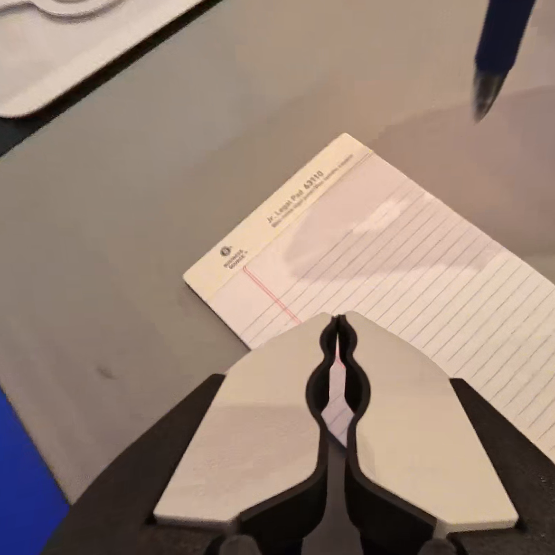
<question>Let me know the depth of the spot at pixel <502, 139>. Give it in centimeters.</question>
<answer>approximately 21.5 cm</answer>
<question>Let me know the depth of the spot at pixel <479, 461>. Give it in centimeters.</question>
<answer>approximately 6.4 cm</answer>
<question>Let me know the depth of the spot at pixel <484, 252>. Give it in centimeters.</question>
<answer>approximately 18.8 cm</answer>
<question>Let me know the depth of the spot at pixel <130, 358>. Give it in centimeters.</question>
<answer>approximately 21.4 cm</answer>
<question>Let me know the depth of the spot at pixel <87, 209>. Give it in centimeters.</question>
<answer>approximately 26.5 cm</answer>
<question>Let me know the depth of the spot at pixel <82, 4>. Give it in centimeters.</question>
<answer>approximately 33.6 cm</answer>
